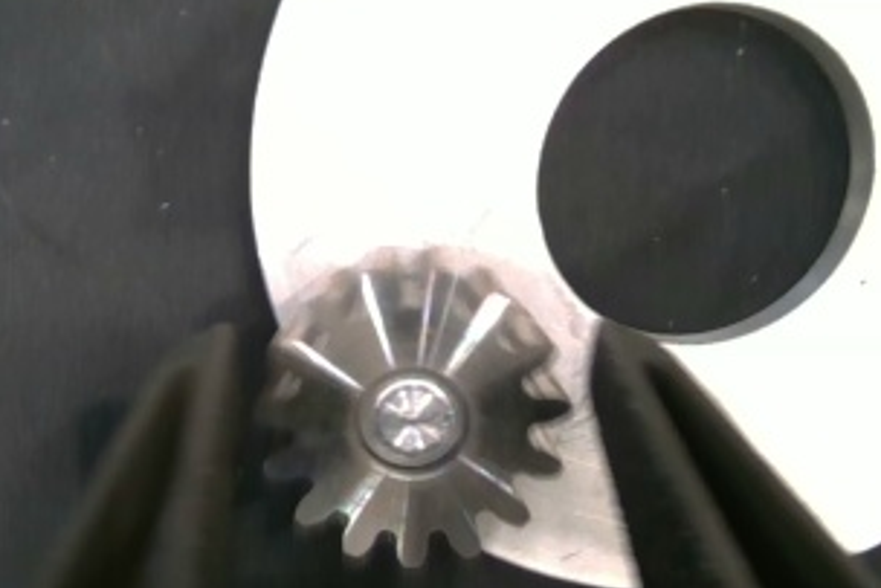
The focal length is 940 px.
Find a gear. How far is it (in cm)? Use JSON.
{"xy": [412, 392], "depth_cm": 11.9}
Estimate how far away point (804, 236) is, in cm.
14.9
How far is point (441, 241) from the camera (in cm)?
14.5
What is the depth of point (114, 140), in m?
0.153
